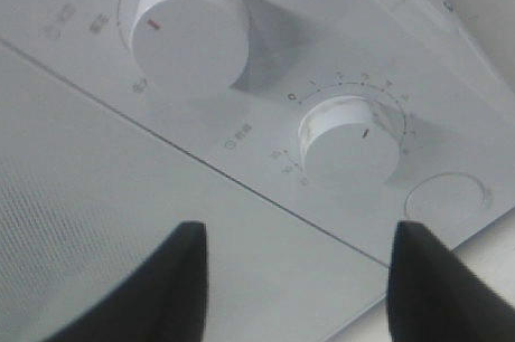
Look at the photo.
What's the left-right and up-down distance between where the gripper is pointing and the dial knob at 192,22? Roughly is fine.
Slide 3 centimeters left and 4 centimeters up.

How much farther forward along the gripper's pointing direction is the dial knob at 192,22 than the fingertips? Roughly is fine.
About 7 centimeters.

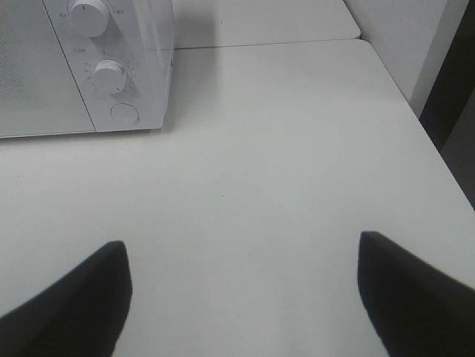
What's the left-right and up-down distance between where the gripper is pointing and the dial knob at 90,15? Roughly is fine.
Slide 15 centimeters left and 8 centimeters up.

How much farther forward along the gripper's pointing direction is the round button at 124,113 than the fingertips? Roughly is fine.
About 39 centimeters.

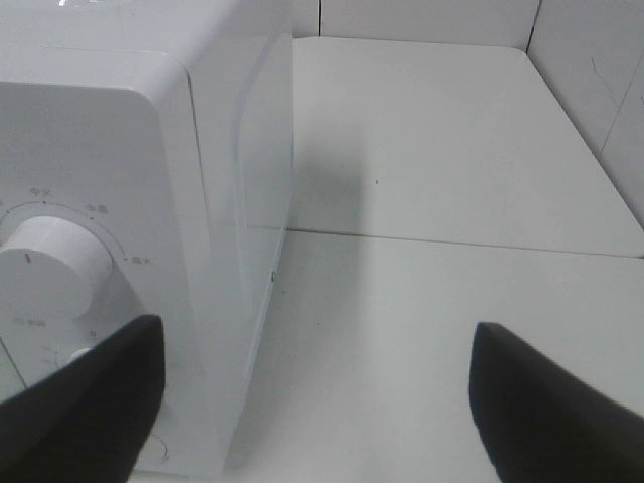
How much farther forward along the gripper's pointing direction is the dial knob than the fingertips? Roughly is fine.
About 6 centimeters.

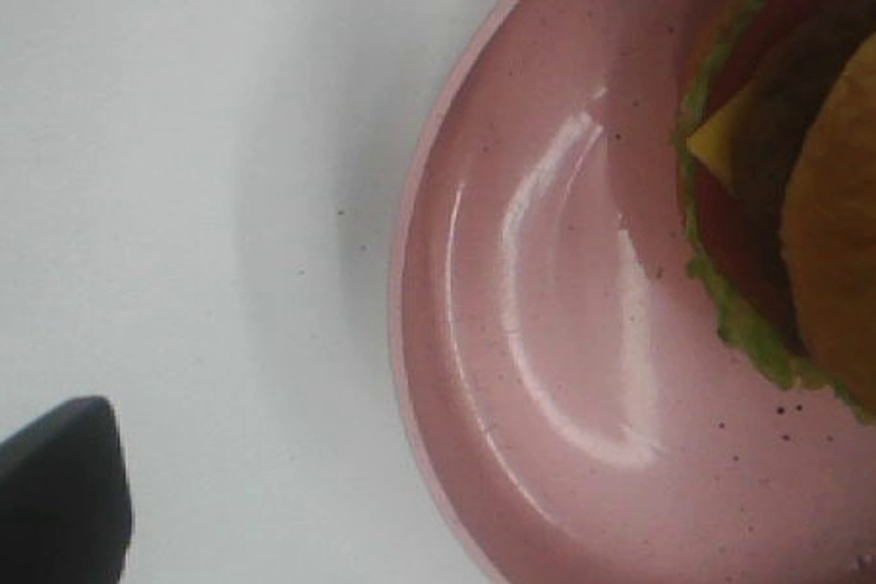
How much farther forward along the gripper's pointing direction is the pink plate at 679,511 than the fingertips? Roughly is fine.
About 10 centimeters.

